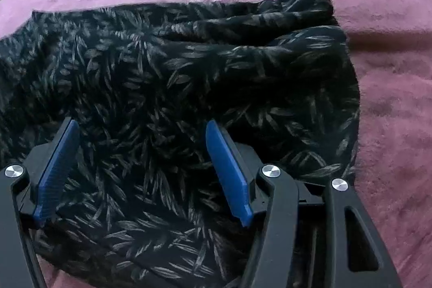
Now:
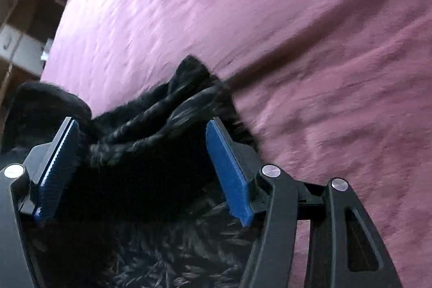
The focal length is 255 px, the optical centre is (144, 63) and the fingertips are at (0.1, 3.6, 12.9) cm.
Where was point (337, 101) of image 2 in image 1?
[420, 106]
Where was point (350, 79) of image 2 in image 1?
[431, 94]
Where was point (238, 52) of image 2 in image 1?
[344, 15]
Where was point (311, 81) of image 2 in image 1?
[402, 79]
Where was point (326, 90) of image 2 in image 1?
[413, 92]
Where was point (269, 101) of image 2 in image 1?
[365, 76]
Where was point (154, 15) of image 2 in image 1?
out of view
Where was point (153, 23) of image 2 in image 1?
out of view
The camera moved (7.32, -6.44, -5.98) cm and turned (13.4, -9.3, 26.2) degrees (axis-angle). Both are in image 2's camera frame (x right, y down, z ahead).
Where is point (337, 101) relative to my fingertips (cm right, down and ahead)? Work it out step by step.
Same point in image 1: (420, 106)
Lens distortion: too large to triangulate
Depth ~ 11.3 cm
Right of the camera ~ 11.0 cm
Down from the camera ~ 2.2 cm
Offset = (right, down, depth) - fingertips = (11.0, 2.2, 11.3) - (0.1, 3.6, 12.9) = (10.9, -1.4, -1.6) cm
If I closed now, would that point be between the fingertips? no
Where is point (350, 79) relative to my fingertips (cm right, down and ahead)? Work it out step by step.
Same point in image 1: (431, 94)
Lens distortion: too large to triangulate
Depth ~ 11.0 cm
Right of the camera ~ 11.9 cm
Down from the camera ~ 0.9 cm
Offset = (right, down, depth) - fingertips = (11.9, 0.9, 11.0) - (0.1, 3.6, 12.9) = (11.8, -2.7, -1.9) cm
If I closed now, would that point be between the fingertips? no
